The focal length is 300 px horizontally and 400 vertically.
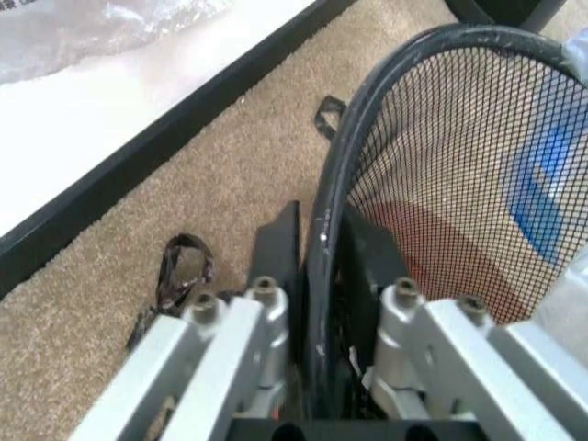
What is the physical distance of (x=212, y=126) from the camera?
0.389m

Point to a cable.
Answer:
(175, 276)

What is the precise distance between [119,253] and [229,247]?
114 mm

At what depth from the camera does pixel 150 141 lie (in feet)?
1.025

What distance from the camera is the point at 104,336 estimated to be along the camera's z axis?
28.4 cm

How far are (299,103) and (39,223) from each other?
0.327 m

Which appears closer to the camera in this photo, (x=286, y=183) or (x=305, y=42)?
(x=286, y=183)

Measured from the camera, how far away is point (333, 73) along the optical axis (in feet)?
1.602

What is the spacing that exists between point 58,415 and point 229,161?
25.5cm

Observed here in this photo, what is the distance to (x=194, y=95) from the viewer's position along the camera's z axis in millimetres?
339

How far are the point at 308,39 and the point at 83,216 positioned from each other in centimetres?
37.8

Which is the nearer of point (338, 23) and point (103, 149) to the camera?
point (103, 149)

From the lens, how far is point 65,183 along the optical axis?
0.847 feet

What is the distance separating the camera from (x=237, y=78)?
0.385 m

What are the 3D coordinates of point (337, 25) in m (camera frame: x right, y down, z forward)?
(0.081, -0.261, 0.527)

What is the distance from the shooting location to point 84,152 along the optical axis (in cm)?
26.7

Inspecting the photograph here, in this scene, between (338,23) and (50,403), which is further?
(338,23)

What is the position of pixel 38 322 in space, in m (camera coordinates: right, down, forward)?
(-0.233, 0.070, 0.272)
